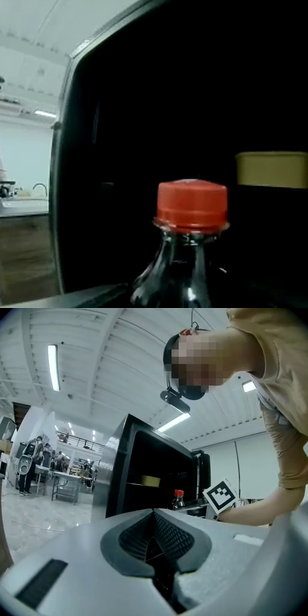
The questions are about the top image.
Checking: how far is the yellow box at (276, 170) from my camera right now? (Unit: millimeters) The distance from the camera to the yellow box at (276, 170) is 179 millimeters.
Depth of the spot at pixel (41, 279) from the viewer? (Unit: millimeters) The depth of the spot at pixel (41, 279) is 620 millimeters.
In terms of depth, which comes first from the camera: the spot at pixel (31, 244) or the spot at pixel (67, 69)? Of the spot at pixel (31, 244) and the spot at pixel (67, 69), the camera is closer to the spot at pixel (67, 69).
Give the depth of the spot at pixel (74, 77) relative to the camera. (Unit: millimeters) The spot at pixel (74, 77) is at a depth of 231 millimeters.
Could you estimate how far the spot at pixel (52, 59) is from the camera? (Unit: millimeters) The estimated depth of the spot at pixel (52, 59) from the camera is 2740 millimeters.
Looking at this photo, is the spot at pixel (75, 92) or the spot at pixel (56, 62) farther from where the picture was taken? For the spot at pixel (75, 92) versus the spot at pixel (56, 62), the deeper object is the spot at pixel (56, 62).
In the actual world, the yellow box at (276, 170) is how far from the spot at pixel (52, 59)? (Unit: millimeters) From the yellow box at (276, 170) to the spot at pixel (52, 59) it is 3482 millimeters.
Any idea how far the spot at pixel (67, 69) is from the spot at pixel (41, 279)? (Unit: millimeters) The actual distance between the spot at pixel (67, 69) and the spot at pixel (41, 279) is close to 836 millimeters.
